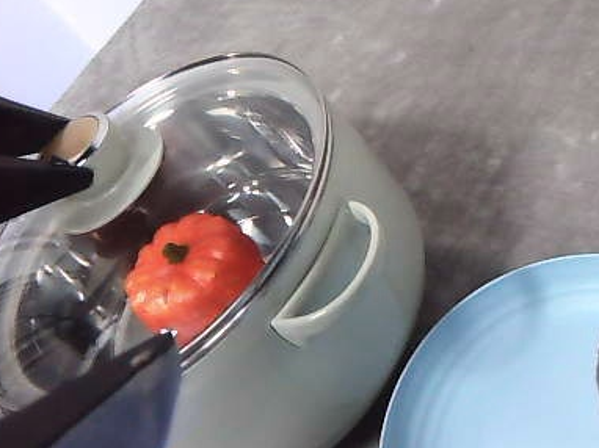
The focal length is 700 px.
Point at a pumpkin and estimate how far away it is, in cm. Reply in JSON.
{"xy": [195, 274], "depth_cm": 39.5}
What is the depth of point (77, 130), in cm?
36.3
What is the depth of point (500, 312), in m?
0.40
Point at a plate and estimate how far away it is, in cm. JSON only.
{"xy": [566, 417], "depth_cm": 35.6}
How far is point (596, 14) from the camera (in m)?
0.52
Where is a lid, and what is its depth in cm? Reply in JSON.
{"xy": [235, 138], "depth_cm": 47.0}
